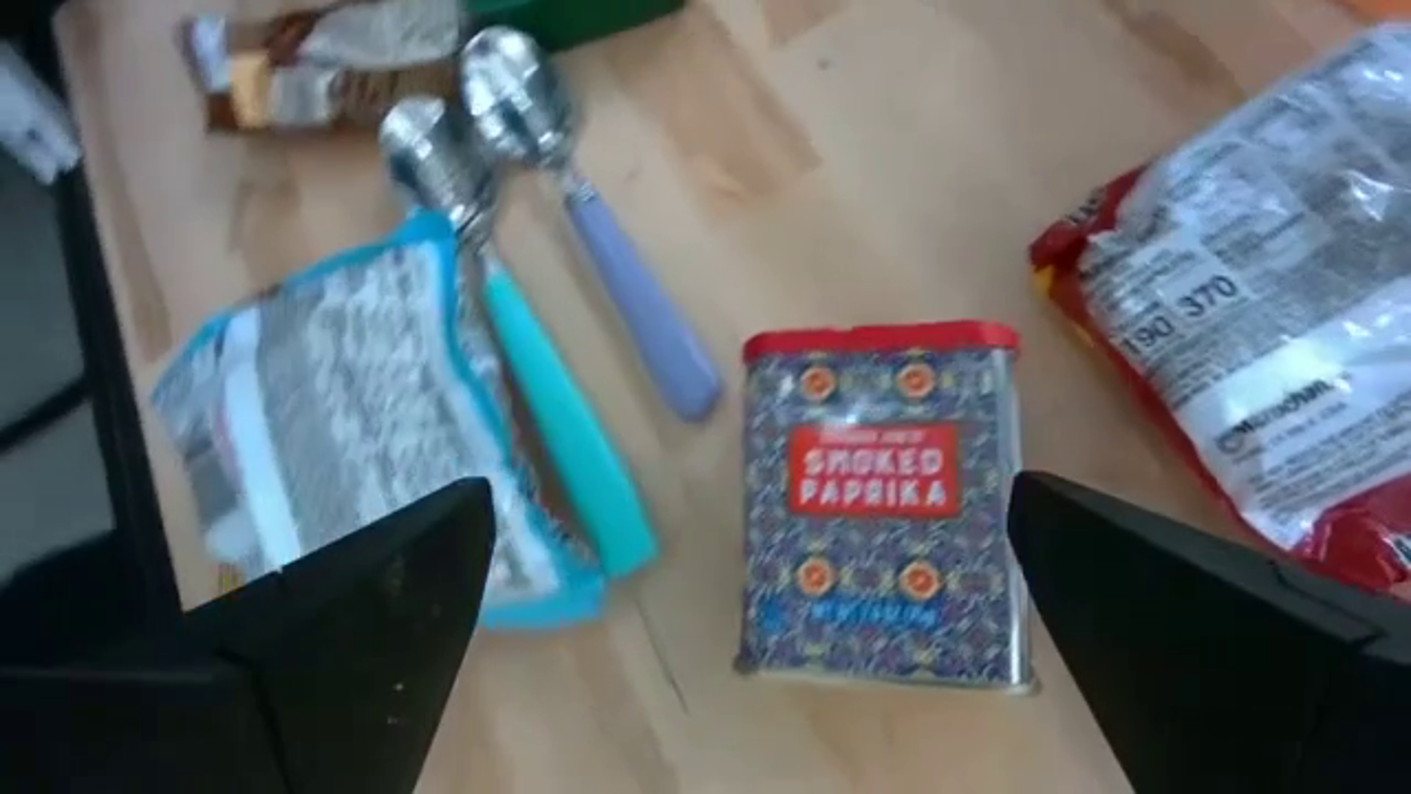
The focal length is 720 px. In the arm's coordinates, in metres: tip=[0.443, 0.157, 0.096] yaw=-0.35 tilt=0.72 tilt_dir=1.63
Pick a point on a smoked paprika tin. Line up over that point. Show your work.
Smoked paprika tin: pixel (885, 583)
Spot straight below the gripper: (832, 544)
Gap right in the picture ≈ 0.010 m
Gap up in the picture ≈ -0.008 m
Picture right, in the arm's axes = (cos(yaw), sin(yaw)) = (cos(-0.35), sin(-0.35)) = (0.939, -0.343)
Picture up, in the arm's axes = (-sin(yaw), cos(yaw)) = (0.343, 0.939)
Move = gap right × picture right + gap up × picture up = 0.010 × (0.939, -0.343) + (-0.008) × (0.343, 0.939) = (0.007, -0.011) m
Target = tip + move = (0.443, 0.157) + (0.007, -0.011) = (0.450, 0.146) m
Distance to move = √(0.007² + (-0.011)²) = 0.013 m
Already lined up (within 0.02 m)? 0.013 < 0.02, so yes
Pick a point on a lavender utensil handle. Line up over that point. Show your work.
Lavender utensil handle: pixel (677, 362)
Spot straight below the gripper: (832, 544)
Gap right in the picture ≈ -0.052 m
Gap up in the picture ≈ 0.060 m
Picture right, in the arm's axes = (cos(yaw), sin(yaw)) = (cos(-0.35), sin(-0.35)) = (0.939, -0.343)
Picture up, in the arm's axes = (-sin(yaw), cos(yaw)) = (0.343, 0.939)
Move = gap right × picture right + gap up × picture up = -0.052 × (0.939, -0.343) + 0.060 × (0.343, 0.939) = (-0.028, 0.074) m
Target = tip + move = (0.443, 0.157) + (-0.028, 0.074) = (0.415, 0.231) m
Distance to move = √((-0.028)² + 0.074²) = 0.079 m
Already lined up (within 0.02 m)? 0.079 ≥ 0.02, so no
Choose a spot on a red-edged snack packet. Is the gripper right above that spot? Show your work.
Red-edged snack packet: pixel (1222, 272)
Spot straight below the gripper: (832, 544)
Gap right in the picture ≈ 0.090 m
Gap up in the picture ≈ 0.062 m
Picture right, in the arm's axes = (cos(yaw), sin(yaw)) = (cos(-0.35), sin(-0.35)) = (0.939, -0.343)
Picture up, in the arm's axes = (-sin(yaw), cos(yaw)) = (0.343, 0.939)
Move = gap right × picture right + gap up × picture up = 0.090 × (0.939, -0.343) + 0.062 × (0.343, 0.939) = (0.106, 0.027) m
Target = tip + move = (0.443, 0.157) + (0.106, 0.027) = (0.549, 0.184) m
Distance to move = √(0.106² + 0.027²) = 0.109 m
Lined up (within 0.02 m)? 0.109 ≥ 0.02, so no
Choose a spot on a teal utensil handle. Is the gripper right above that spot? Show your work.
Teal utensil handle: pixel (585, 455)
Spot straight below the gripper: (832, 544)
Gap right in the picture ≈ -0.077 m
Gap up in the picture ≈ 0.030 m
Picture right, in the arm's axes = (cos(yaw), sin(yaw)) = (cos(-0.35), sin(-0.35)) = (0.939, -0.343)
Picture up, in the arm's axes = (-sin(yaw), cos(yaw)) = (0.343, 0.939)
Move = gap right × picture right + gap up × picture up = -0.077 × (0.939, -0.343) + 0.030 × (0.343, 0.939) = (-0.062, 0.055) m
Target = tip + move = (0.443, 0.157) + (-0.062, 0.055) = (0.381, 0.212) m
Distance to move = √((-0.062)² + 0.055²) = 0.083 m
Lined up (within 0.02 m)? 0.083 ≥ 0.02, so no
